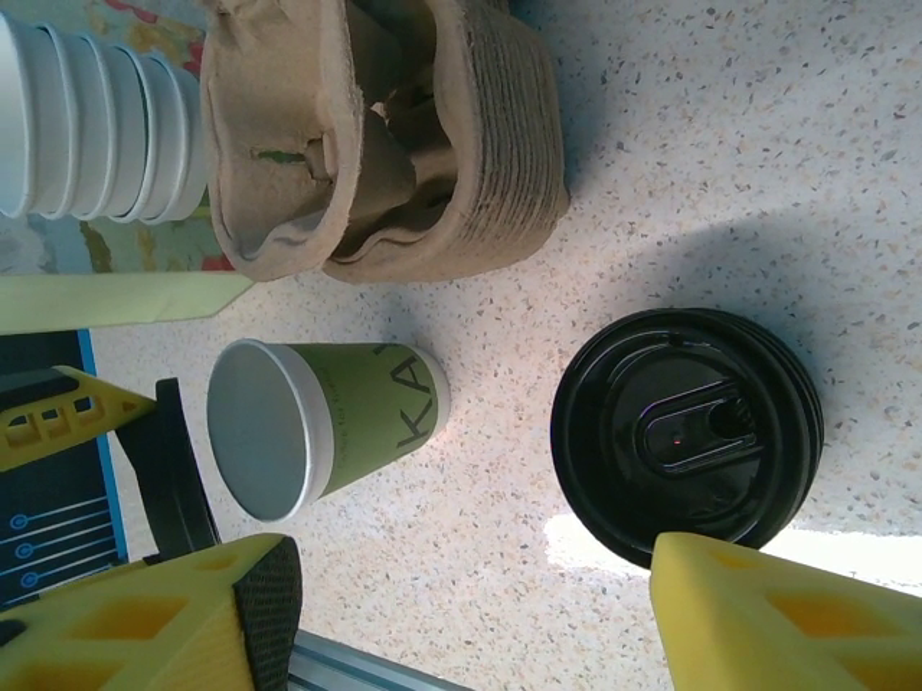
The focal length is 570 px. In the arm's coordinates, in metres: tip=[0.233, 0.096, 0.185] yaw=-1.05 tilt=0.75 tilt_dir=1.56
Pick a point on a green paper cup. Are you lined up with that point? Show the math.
Green paper cup: at (306, 418)
Where the gripper would land if lowered straight down: (709, 415)
Offset right in the image ≈ -0.145 m
Offset up in the image ≈ -0.008 m
Image right, in the arm's axes = (cos(yaw), sin(yaw)) = (cos(-1.05), sin(-1.05)) = (0.498, -0.867)
Image up, in the arm's axes = (-sin(yaw), cos(yaw)) = (0.867, 0.498)
Move = offset right × image right + offset up × image up = -0.145 × (0.498, -0.867) + (-0.008) × (0.867, 0.498) = (-0.079, 0.122) m
Goal = tip + move = (0.233, 0.096) + (-0.079, 0.122) = (0.154, 0.218) m
Length of the move = √((-0.079)² + 0.122²) = 0.145 m
Lined up (within 0.02 m)? 0.145 ≥ 0.02, so no
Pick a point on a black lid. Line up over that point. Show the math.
Black lid: at (686, 421)
Where the gripper would land if lowered straight down: (709, 415)
Offset right in the image ≈ -0.008 m
Offset up in the image ≈ -0.004 m
Image right, in the arm's axes = (cos(yaw), sin(yaw)) = (cos(-1.05), sin(-1.05)) = (0.498, -0.867)
Image up, in the arm's axes = (-sin(yaw), cos(yaw)) = (0.867, 0.498)
Move = offset right × image right + offset up × image up = -0.008 × (0.498, -0.867) + (-0.004) × (0.867, 0.498) = (-0.007, 0.005) m
Goal = tip + move = (0.233, 0.096) + (-0.007, 0.005) = (0.226, 0.101) m
Length of the move = √((-0.007)² + 0.005²) = 0.009 m
Lined up already (within 0.02 m)? 0.009 < 0.02, so yes
